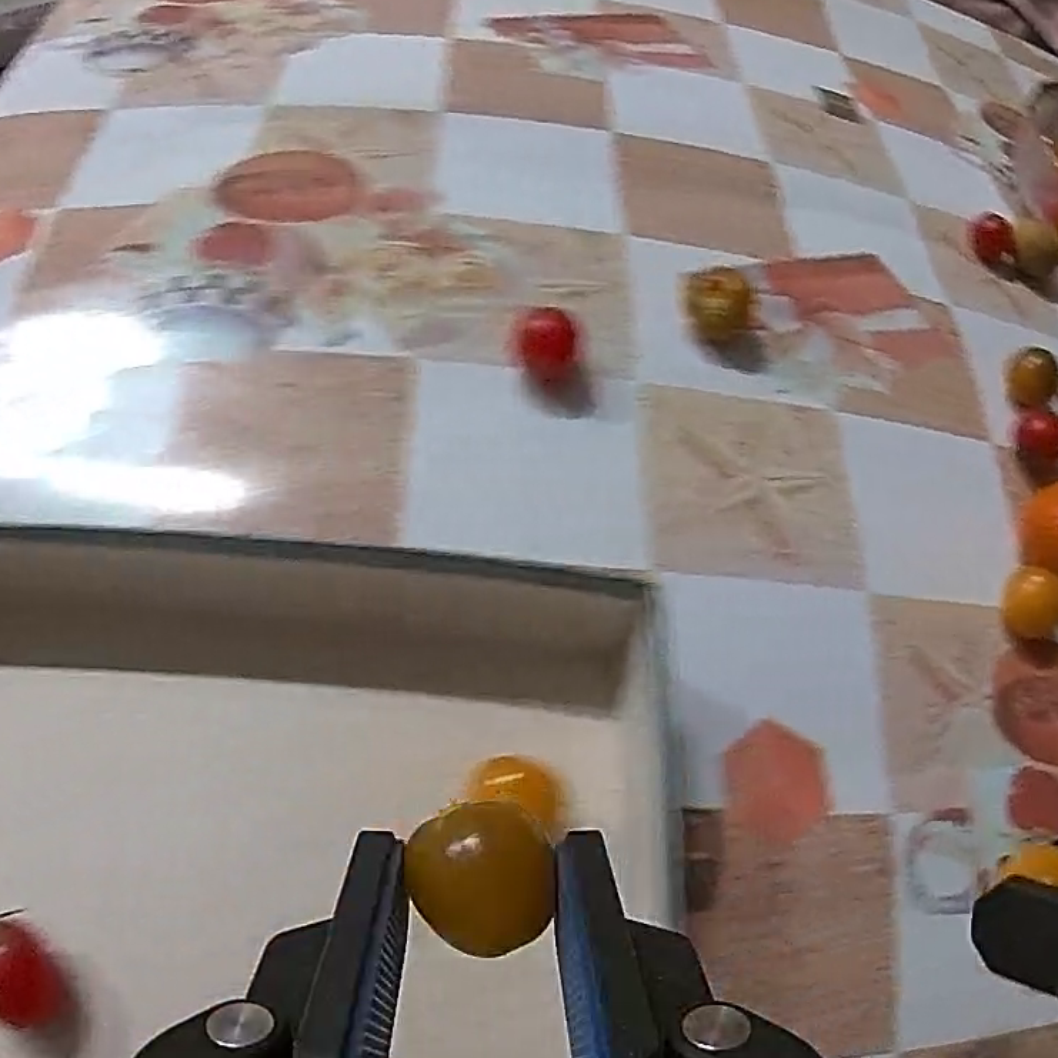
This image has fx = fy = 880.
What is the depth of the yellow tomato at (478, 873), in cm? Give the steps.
Physical span ~ 2.1 cm
Edges: (447, 810), (516, 947)
Span in the image = sqrt((516 - 447)**2 + (947 - 810)**2) = 153 px
Depth = focal length * physical span / span in the image = 880 * 2.1 / 153 = 12.1 cm
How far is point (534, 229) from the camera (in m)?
0.275
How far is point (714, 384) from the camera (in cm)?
25.8
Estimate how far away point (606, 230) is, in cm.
27.9
